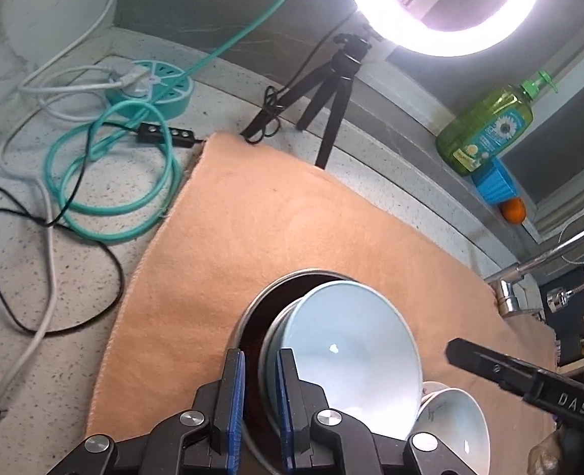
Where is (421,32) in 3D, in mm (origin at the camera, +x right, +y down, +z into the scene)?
(145, -226, 262)

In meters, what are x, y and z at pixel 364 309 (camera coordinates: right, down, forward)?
(0.044, 0.042, 0.180)

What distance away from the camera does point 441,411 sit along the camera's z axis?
0.840ft

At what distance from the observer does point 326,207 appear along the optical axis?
1.163 ft

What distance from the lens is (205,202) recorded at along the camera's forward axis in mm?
268

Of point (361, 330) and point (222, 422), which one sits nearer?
point (222, 422)

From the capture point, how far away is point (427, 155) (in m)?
0.50

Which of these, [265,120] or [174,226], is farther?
[265,120]

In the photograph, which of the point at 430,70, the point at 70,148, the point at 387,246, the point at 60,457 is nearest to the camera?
the point at 60,457

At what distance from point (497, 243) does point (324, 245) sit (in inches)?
21.21

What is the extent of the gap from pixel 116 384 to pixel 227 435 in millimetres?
144

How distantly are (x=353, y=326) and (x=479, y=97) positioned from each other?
0.59 meters

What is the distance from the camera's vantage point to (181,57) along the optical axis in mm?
395

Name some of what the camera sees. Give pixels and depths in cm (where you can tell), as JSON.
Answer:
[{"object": "tap", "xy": [545, 257]}, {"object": "green soap bottle", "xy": [487, 125], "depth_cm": 43.7}, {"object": "teal power hub", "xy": [152, 85], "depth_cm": 32.3}, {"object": "light blue bowl", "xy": [346, 345], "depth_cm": 17.3}, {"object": "orange cloth", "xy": [266, 214], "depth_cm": 30.1}, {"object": "tripod", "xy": [330, 88]}]

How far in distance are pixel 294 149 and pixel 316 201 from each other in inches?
5.04

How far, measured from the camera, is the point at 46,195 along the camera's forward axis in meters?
0.22

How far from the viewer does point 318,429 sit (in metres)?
0.07

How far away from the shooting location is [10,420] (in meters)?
0.13
